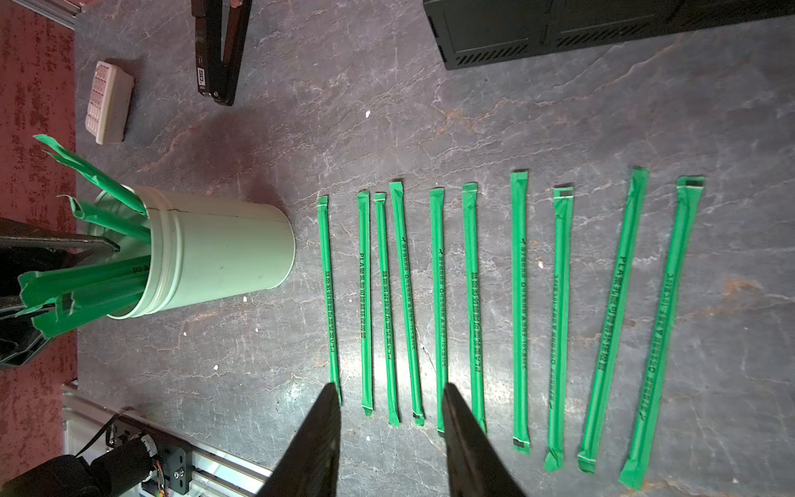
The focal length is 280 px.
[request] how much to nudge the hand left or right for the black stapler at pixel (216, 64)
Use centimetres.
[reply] 23.5 cm left, roughly.
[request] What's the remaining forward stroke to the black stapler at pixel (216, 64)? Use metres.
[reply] Still 0.362 m.
